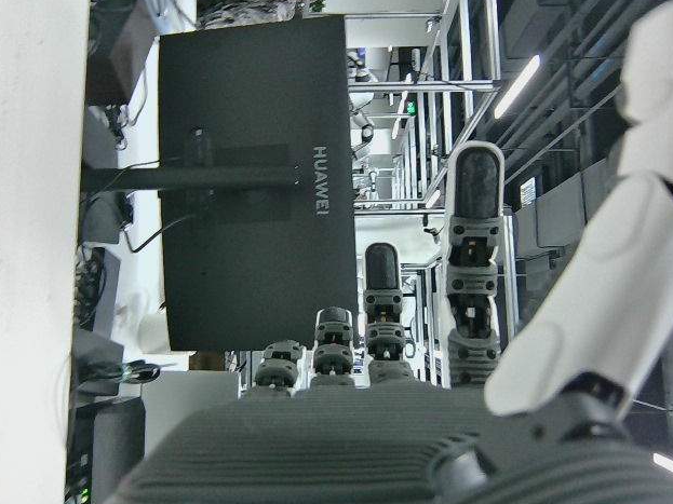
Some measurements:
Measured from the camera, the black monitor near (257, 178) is 71.8 cm away.
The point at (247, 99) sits 80.1 cm from the camera.
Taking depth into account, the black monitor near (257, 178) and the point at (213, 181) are 6.3 cm apart.
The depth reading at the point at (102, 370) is 69.7 cm.
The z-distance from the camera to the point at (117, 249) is 87.7 cm.
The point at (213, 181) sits 71.4 cm from the camera.
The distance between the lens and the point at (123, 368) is 71.7 cm.
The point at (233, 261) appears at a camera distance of 79.7 cm.
